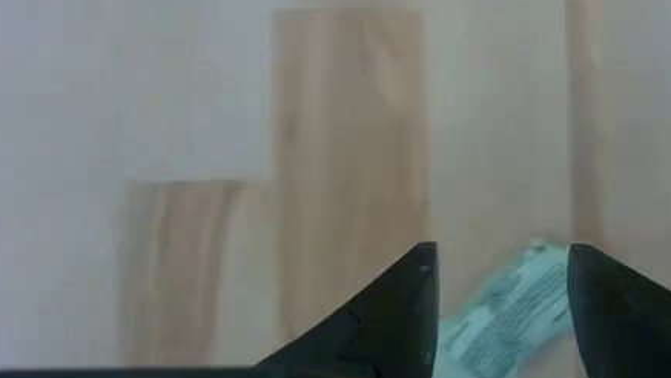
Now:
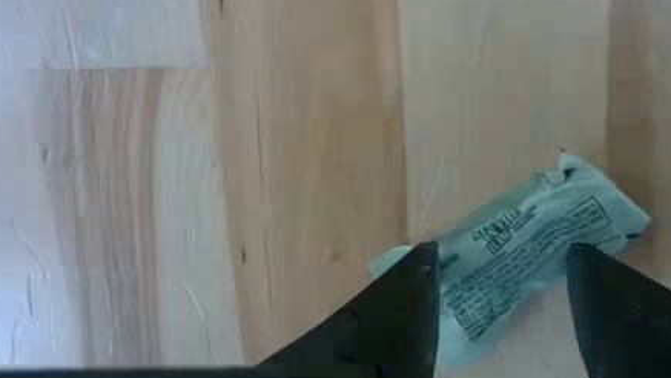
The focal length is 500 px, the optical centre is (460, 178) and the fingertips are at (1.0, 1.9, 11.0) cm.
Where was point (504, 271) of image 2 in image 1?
[505, 326]
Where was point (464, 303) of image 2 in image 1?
[478, 363]
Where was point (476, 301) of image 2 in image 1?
[488, 358]
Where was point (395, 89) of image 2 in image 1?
[422, 201]
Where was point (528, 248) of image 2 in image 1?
[519, 307]
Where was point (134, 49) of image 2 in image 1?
[214, 167]
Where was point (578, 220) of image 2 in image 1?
[552, 282]
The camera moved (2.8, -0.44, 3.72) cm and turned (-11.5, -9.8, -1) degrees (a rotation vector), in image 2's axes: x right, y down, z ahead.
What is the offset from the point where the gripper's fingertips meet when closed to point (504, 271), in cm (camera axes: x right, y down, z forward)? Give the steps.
Match in image 1: (505, 326)
Lens distortion: small
With the camera's turn undone = (505, 326) rotated by (11.5, 9.8, 1) degrees = (588, 226)
Disparity in x = 588 − 504 = 84 px
Pixels from centre = 588 − 460 = 128 px
Depth = (focal length × move right − pixels from centre × move ahead) / disparity = (500 × 2.8 − 128 × 3.72) / 84 = (1400 − 476.16) / 84 = 923.84 / 84 = 11.0 cm
Right of the camera = (x − centre x) × depth / focal length = (504 − 460) × 11.0 / 500 = 1.0 cm
Down from the camera = (y − centre y) × depth / focal length = (271 − 178) × 11.0 / 500 = 2.0 cm
Offset = (right, down, depth) − fingertips = (1.0, 2.0, 11.0) − (1.0, 1.9, 11.0) = (0.0, 0.1, 0.0) cm
If I closed now, would that point be between the fingertips? yes
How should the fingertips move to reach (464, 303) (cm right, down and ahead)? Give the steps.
Match in image 1: (478, 363)
Lens distortion: small
With the camera's turn undone = (478, 363) rotated by (11.5, 9.8, 1) degrees = (560, 259)
Disparity in x = 560 − 464 = 96 px
Pixels from centre = 560 − 460 = 100 px
Depth = (focal length × move right − pixels from centre × move ahead) / disparity = (500 × 2.8 − 100 × 3.72) / 96 = (1400 − 372) / 96 = 1028 / 96 = 10.7 cm
Right of the camera = (x − centre x) × depth / focal length = (464 − 460) × 10.7 / 500 = 0.1 cm
Down from the camera = (y − centre y) × depth / focal length = (303 − 178) × 10.7 / 500 = 2.7 cm
Offset = (right, down, depth) − fingertips = (0.1, 2.7, 10.7) − (1.0, 1.9, 11.0) = (-0.9, 0.8, -0.3) cm
If I closed now, would that point be between the fingertips? yes
